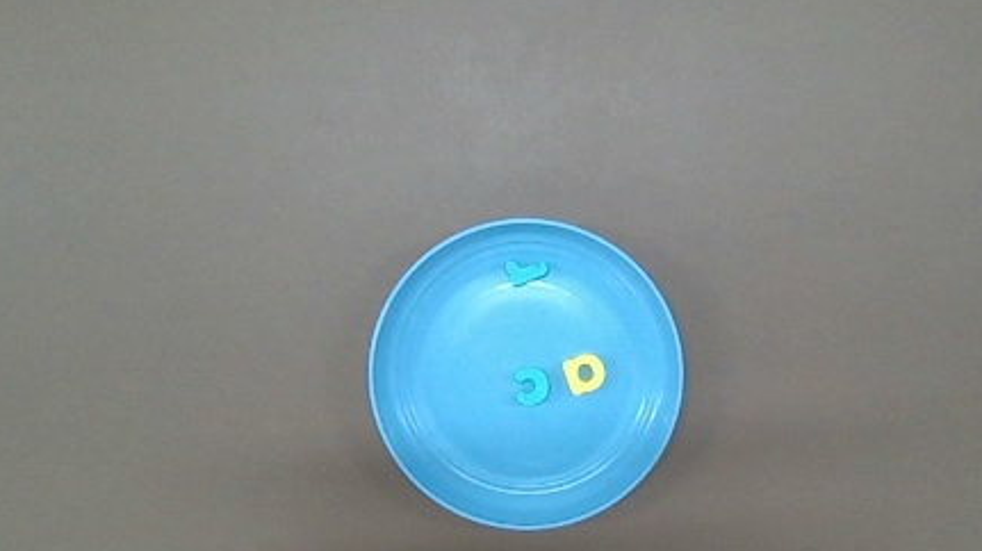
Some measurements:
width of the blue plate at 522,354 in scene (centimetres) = 20
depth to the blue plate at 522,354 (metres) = 0.57
